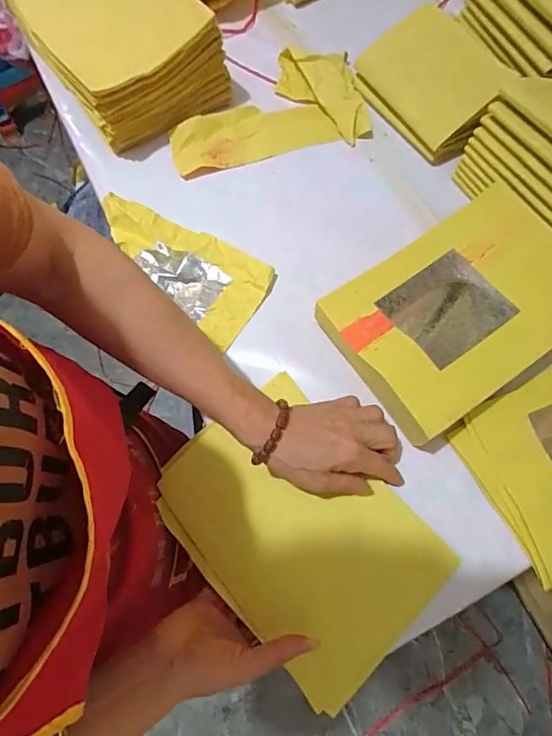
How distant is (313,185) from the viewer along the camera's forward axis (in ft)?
1.713

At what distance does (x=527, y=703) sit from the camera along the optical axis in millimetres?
1049

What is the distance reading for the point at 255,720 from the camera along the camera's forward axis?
1.081 metres

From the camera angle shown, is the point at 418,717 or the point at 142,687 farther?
the point at 418,717

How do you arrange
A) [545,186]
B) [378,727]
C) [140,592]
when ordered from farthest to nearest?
[378,727]
[545,186]
[140,592]

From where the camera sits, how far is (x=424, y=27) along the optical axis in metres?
0.534

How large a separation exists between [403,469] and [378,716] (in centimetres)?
100.9

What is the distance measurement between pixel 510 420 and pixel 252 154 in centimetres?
41.9

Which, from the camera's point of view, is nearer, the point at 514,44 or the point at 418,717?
the point at 514,44

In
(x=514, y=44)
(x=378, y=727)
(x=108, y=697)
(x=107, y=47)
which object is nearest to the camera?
(x=108, y=697)

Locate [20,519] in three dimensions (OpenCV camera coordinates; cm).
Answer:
(-10.2, 6.1, 18.5)

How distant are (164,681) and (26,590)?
175mm

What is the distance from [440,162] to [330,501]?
417 millimetres

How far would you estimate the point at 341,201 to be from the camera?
1.683ft

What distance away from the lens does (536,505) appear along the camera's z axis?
0.382m

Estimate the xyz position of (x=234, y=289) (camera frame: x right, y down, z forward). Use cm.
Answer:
(-4.3, -8.2, 48.2)

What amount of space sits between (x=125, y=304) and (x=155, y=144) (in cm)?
32.7

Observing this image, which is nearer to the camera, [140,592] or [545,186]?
[140,592]

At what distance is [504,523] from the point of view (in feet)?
1.264

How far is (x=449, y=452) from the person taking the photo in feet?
1.356

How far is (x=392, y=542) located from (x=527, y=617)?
3.289ft

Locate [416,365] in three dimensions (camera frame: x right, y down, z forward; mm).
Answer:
(123, -2, 390)

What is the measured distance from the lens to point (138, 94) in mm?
501
